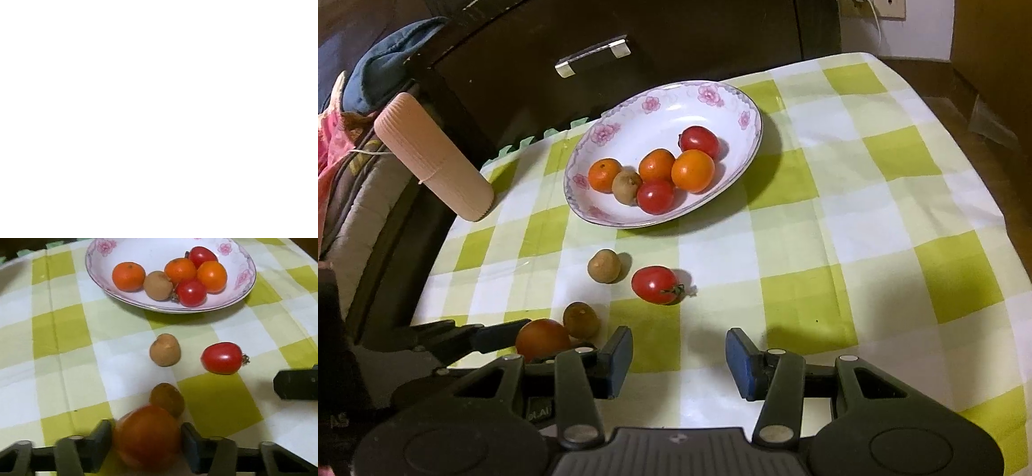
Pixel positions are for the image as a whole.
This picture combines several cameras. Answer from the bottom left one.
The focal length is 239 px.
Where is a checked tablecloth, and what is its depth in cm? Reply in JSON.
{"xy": [21, 355], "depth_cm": 19.6}
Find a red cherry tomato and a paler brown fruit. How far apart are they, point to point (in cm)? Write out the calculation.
Red cherry tomato: pixel (222, 358), depth: about 18.1 cm
Paler brown fruit: pixel (165, 350), depth: about 18.2 cm
Offset across the image: about 4.5 cm
Depth offset = 18.2 - 18.1 = 0.1 cm
Straight-line distance = sqrt(offset across the image^2 + depth offset^2) = sqrt(4.5^2 + 0.1^2) = 4.5 cm
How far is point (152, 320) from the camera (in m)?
0.222
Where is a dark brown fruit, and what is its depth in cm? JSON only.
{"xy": [168, 399], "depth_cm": 16.1}
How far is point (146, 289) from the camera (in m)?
0.214
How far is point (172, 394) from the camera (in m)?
0.164
